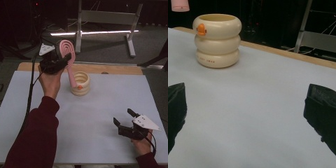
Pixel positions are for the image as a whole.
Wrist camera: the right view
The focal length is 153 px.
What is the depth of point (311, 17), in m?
1.524
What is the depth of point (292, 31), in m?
1.719
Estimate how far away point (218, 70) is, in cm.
33.1
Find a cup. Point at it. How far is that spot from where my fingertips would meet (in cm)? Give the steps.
Where the fingertips would meet: at (242, 92), depth ≈ 11.2 cm
Cup: at (217, 40), depth ≈ 30.2 cm
Ahead = object depth − fingertip depth = 30.2 − 11.2 = 19.0 cm
Right of the fingertips ≈ -3.4 cm
Down from the fingertips ≈ -9.3 cm
Straight-line distance = √(ahead² + right² + down²) = √(19.0² + (-3.4)² + (-9.3)²) = 21.4 cm
